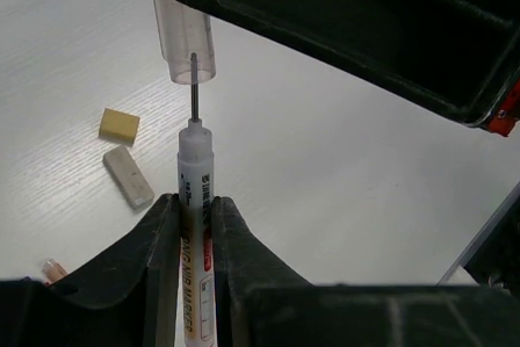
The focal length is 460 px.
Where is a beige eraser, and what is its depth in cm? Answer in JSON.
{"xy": [118, 124], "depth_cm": 39.9}
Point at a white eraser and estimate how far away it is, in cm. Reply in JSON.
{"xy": [128, 176], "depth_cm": 38.5}
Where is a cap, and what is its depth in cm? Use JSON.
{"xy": [187, 42], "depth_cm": 11.2}
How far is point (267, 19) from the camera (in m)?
0.10
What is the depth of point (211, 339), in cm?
16.1
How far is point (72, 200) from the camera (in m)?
0.38
